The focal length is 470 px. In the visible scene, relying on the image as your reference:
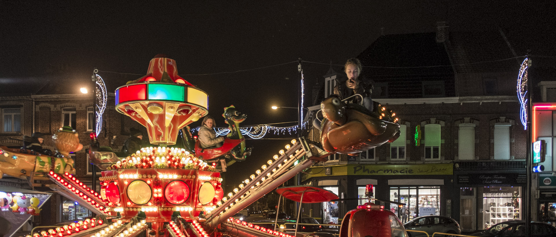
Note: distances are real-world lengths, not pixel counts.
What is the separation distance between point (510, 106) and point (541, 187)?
16.2 feet

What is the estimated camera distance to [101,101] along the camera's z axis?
22641 mm

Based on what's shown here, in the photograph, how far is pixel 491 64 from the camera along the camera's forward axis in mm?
29047

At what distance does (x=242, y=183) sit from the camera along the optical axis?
28.0ft

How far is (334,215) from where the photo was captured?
29766mm

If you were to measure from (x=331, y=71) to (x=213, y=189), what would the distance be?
2078cm

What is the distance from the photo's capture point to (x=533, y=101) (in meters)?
27.3

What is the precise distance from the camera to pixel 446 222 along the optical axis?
21.5 meters

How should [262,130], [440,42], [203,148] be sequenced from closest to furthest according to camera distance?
[203,148], [262,130], [440,42]

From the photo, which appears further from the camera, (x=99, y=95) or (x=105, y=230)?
(x=99, y=95)

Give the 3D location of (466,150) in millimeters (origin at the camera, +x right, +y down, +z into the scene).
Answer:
(11377, 1944, 28188)

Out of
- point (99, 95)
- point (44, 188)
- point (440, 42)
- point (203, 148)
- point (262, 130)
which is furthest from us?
point (440, 42)

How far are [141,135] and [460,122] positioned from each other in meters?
23.2

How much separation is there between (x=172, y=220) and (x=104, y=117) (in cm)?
2682

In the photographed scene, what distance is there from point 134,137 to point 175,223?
8.29 feet

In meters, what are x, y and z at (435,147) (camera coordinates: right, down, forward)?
(9.65, 1.76, 28.62)

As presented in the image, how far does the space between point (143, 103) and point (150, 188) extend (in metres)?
1.44

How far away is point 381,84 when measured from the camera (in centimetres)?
2909

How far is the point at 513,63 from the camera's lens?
1134 inches

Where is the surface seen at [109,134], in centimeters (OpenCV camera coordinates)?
(-1177, 111, 3256)

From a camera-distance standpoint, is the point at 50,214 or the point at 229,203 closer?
the point at 229,203

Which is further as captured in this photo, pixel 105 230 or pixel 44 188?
pixel 44 188

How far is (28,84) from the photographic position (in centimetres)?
3425
